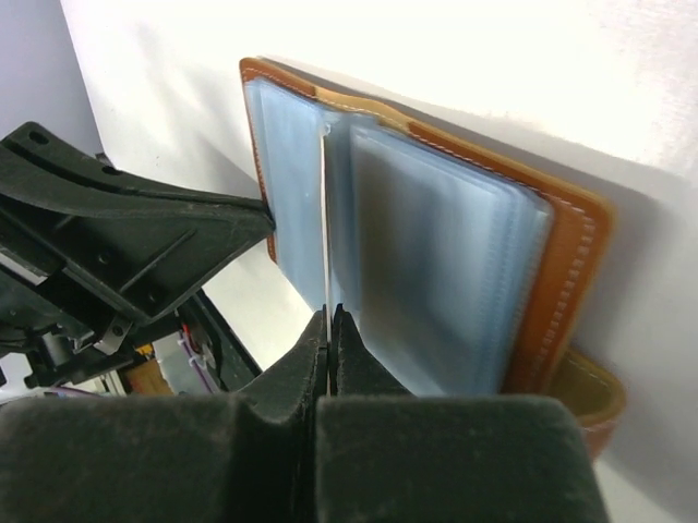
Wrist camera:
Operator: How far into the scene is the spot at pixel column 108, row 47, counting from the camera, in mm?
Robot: I'd say 359 mm.
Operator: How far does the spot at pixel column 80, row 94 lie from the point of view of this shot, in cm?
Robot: It's roughly 56.0 cm from the lens.
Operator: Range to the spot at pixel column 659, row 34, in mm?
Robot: The spot at pixel column 659, row 34 sits about 72 mm away.
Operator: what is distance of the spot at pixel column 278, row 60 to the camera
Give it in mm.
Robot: About 166 mm.
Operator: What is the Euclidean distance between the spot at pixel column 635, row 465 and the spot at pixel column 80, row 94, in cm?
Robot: It comes to 68.4 cm.
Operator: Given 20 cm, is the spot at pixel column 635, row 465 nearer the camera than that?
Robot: Yep
